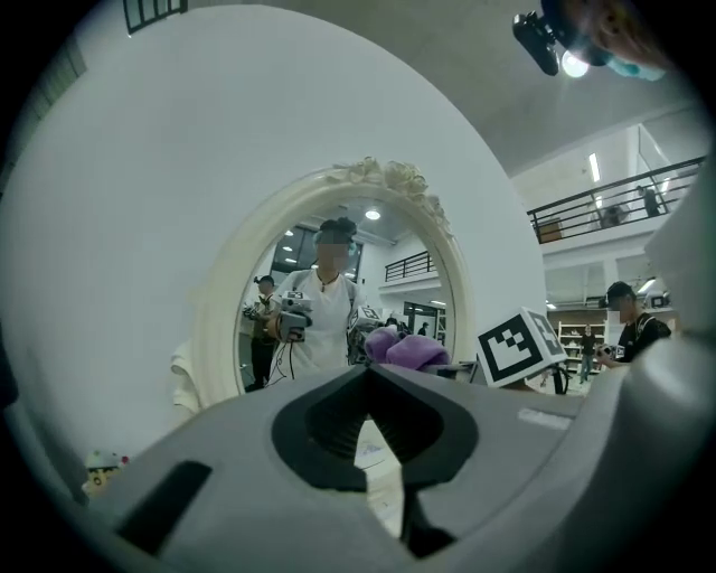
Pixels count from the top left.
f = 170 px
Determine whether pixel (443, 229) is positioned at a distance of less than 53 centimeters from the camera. Yes
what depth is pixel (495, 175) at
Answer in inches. 29.7
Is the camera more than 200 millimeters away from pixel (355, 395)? No
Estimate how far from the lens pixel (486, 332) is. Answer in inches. 6.1
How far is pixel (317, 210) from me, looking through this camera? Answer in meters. 0.277
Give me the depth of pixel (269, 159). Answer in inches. 8.9
